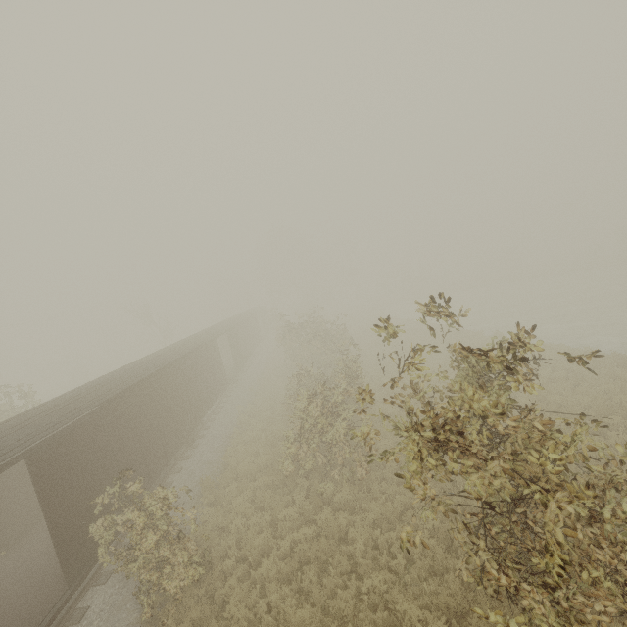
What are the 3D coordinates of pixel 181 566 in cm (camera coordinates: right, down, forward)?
(-330, 635, 786)

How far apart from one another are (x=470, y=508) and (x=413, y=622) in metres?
3.68

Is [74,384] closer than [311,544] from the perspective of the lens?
No

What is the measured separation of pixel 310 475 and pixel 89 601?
718cm

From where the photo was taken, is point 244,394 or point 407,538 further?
point 244,394

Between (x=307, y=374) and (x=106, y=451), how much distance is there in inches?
396

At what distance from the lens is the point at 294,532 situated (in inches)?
384

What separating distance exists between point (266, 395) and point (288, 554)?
13.9 metres

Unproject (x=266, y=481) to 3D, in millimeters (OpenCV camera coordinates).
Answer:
(-1797, 6490, 12109)

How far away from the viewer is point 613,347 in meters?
19.3

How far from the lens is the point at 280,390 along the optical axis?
23.9 m

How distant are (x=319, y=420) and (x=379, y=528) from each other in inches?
145

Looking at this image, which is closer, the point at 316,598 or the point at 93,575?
the point at 316,598

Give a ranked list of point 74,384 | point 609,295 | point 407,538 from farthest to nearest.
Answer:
point 74,384
point 609,295
point 407,538

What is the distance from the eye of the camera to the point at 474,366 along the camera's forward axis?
5914 millimetres

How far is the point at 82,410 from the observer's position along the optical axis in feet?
29.8

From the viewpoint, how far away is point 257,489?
1268 centimetres

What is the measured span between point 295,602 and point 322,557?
1.17 m

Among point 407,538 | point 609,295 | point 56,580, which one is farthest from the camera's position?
point 609,295

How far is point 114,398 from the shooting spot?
1027cm

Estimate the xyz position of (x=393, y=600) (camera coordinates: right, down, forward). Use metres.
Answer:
(1.83, 6.56, 7.18)
